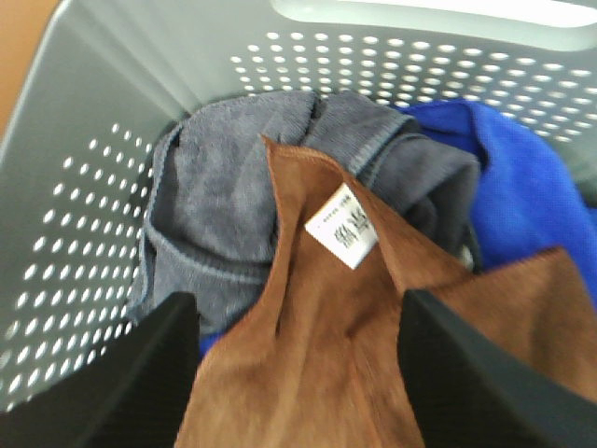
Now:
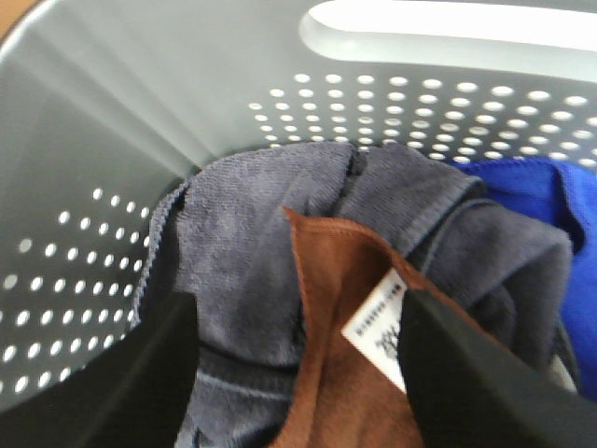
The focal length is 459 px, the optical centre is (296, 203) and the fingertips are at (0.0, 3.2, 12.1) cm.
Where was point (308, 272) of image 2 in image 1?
[280, 186]
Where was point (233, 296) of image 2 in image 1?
[222, 212]
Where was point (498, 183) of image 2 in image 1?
[431, 123]
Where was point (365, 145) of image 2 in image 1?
[325, 93]
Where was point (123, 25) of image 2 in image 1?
out of view
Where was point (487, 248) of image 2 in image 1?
[416, 169]
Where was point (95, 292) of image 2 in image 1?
[113, 209]
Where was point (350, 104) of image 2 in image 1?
[311, 57]
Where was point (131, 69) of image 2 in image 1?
[141, 28]
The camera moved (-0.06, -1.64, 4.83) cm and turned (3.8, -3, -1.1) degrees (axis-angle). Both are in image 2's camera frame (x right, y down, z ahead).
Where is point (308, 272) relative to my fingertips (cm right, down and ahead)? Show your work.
Same point in image 1: (280, 186)
Lens distortion: small
Without the rotation = (280, 186) rotated by (-3.8, 3, 1.1) degrees = (304, 216)
Disparity in y = 216 − 272 = -56 px
Pixels from centre = 216 − 203 = 13 px
Depth = (focal length × move down − pixels from centre × move ahead) ÷ disparity = (459 × (-1.64) − 13 × 4.83) ÷ (-56) = (-752.76 − 62.79) ÷ (-56) = -815.55 ÷ (-56) = 14.6 cm
Right of the camera = (x − centre x) × depth ÷ focal length = (308 − 296) × 14.6 ÷ 459 = 0.4 cm
Down from the camera = (y − centre y) × depth ÷ focal length = (272 − 203) × 14.6 ÷ 459 = 2.2 cm
From the fingertips = (right, down, depth) − fingertips = (0.4, 2.2, 14.6) − (0.0, 3.2, 12.1) = (0.4, -1.0, 2.5) cm
If I closed now, would that point be between the fingertips? no
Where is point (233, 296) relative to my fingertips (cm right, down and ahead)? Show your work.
Same point in image 1: (222, 212)
Lens distortion: small
Without the rotation = (222, 212) rotated by (-3.8, 3, 1.1) degrees = (246, 241)
Disparity in y = 241 − 296 = -55 px
Pixels from centre = 241 − 203 = 38 px
Depth = (focal length × move down − pixels from centre × move ahead) ÷ disparity = (459 × (-1.64) − 38 × 4.83) ÷ (-55) = (-752.76 − 183.54) ÷ (-55) = -936.3 ÷ (-55) = 17.0 cm
Right of the camera = (x − centre x) × depth ÷ focal length = (233 − 296) × 17.0 ÷ 459 = -2.3 cm
Down from the camera = (y − centre y) × depth ÷ focal length = (296 − 203) × 17.0 ÷ 459 = 3.4 cm
From the fingertips = (right, down, depth) − fingertips = (-2.3, 3.4, 17.0) − (0.0, 3.2, 12.1) = (-2.3, 0.2, 4.9) cm
If I closed now, would that point be between the fingertips? no
